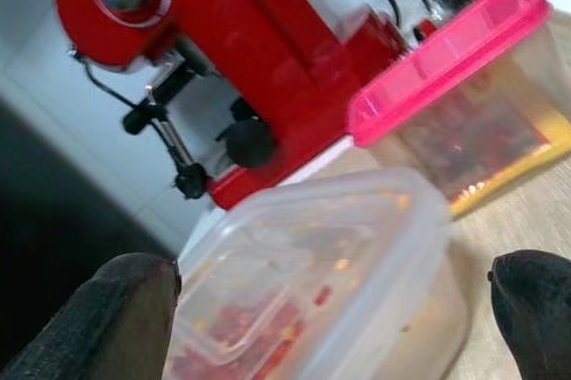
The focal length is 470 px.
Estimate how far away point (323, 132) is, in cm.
46.8
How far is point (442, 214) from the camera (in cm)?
18.4
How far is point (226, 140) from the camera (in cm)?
47.7
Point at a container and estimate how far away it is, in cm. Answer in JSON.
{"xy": [479, 109], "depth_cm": 21.1}
